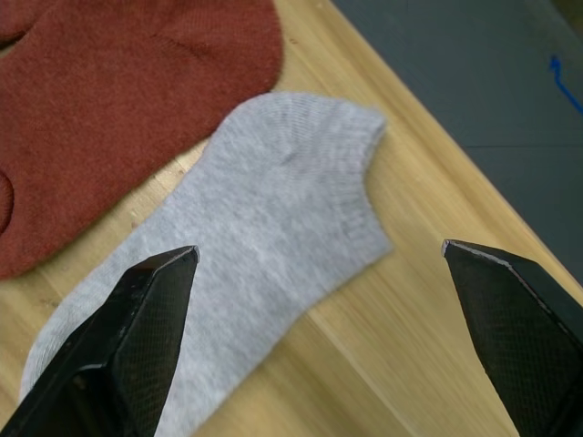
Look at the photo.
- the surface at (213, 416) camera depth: 16 cm
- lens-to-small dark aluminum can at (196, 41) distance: not in view
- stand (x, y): not visible
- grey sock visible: yes
